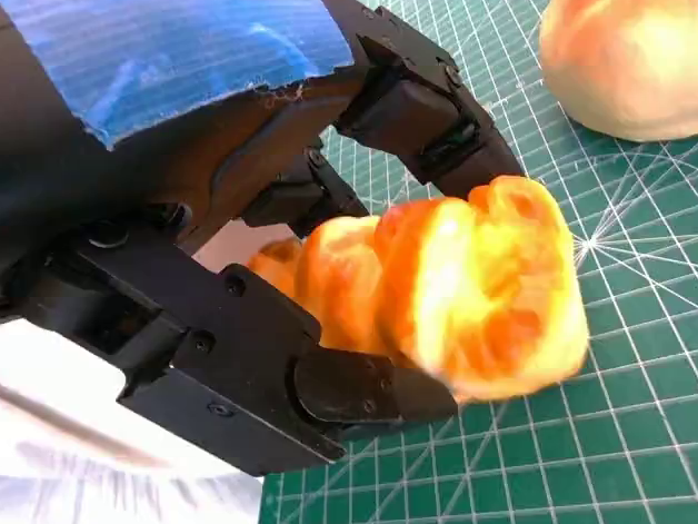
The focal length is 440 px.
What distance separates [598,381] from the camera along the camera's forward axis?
111 mm

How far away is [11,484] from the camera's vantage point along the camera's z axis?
1.030 ft

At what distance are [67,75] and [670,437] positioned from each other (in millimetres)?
130

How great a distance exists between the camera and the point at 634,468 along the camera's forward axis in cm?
9.8

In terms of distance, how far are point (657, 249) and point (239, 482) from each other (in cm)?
46.2

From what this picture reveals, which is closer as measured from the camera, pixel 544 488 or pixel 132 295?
pixel 132 295

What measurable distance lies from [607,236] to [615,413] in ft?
0.171

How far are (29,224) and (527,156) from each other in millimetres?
159

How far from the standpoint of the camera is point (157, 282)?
64 mm

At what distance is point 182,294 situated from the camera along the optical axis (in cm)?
6.6

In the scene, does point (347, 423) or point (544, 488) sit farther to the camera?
point (544, 488)

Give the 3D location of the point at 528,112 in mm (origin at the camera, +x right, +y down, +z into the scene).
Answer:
(73, -61, 177)

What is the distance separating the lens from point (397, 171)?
0.209m

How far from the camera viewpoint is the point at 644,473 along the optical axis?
96 mm

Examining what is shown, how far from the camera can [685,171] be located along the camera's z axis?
0.413ft

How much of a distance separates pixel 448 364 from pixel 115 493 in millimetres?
429

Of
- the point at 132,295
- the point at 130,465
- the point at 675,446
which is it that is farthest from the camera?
the point at 130,465

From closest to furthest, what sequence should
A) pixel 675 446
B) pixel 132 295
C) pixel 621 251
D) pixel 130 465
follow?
1. pixel 132 295
2. pixel 675 446
3. pixel 621 251
4. pixel 130 465

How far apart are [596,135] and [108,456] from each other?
0.364 m

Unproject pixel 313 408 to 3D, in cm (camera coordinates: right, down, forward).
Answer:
(-0.6, 2.4, 7.1)

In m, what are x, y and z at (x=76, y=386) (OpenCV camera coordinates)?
(-0.184, 0.084, 0.289)

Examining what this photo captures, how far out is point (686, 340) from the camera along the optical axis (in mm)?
105

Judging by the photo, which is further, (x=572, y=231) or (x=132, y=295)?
(x=572, y=231)
